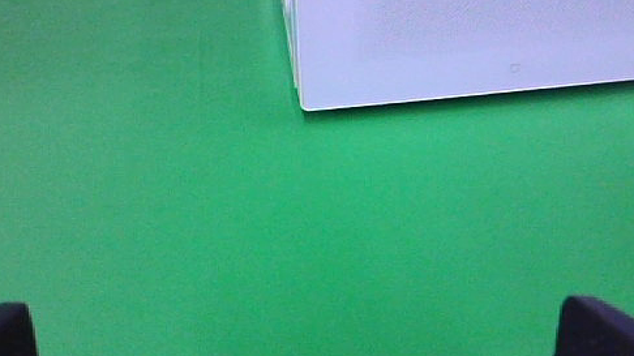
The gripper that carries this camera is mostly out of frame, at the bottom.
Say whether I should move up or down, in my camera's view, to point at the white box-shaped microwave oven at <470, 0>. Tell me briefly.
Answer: Up, toward the white box-shaped microwave oven at <470, 0>.
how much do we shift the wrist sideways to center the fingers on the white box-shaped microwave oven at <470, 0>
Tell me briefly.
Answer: From here, 140 mm right.
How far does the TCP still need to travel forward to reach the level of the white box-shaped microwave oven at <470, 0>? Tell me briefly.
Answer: About 418 mm.
